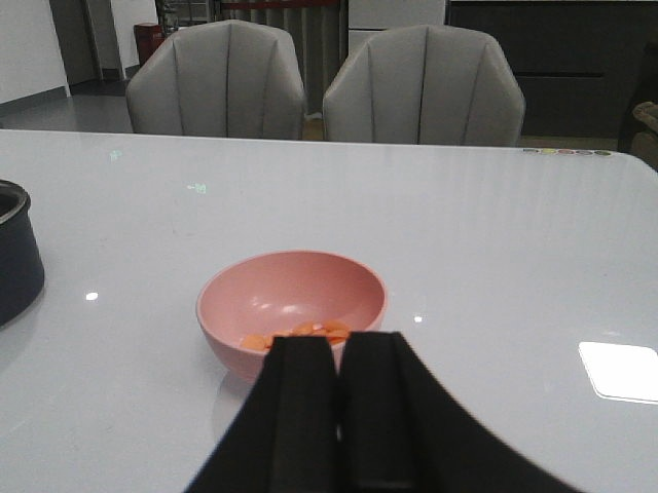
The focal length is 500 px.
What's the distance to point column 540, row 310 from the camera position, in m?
Maybe 0.441 meters.
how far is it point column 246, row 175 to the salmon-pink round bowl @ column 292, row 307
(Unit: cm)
Close to 37.8 centimeters.
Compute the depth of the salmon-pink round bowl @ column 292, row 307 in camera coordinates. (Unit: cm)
Depth: 42.8 centimeters.
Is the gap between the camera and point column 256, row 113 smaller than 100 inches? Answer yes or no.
yes
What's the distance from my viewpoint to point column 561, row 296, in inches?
18.1 inches from the camera.
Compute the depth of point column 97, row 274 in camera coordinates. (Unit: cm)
Its depth is about 50.1 centimeters.
